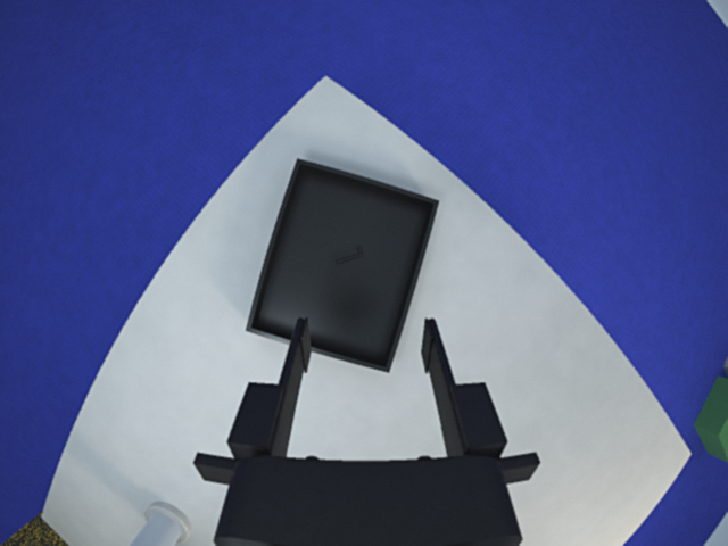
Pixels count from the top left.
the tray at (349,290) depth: 43.7 centimeters
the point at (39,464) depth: 98.7 centimeters
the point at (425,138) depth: 109.6 centimeters
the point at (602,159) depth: 114.2 centimeters
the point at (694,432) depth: 120.3 centimeters
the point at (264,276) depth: 40.0 centimeters
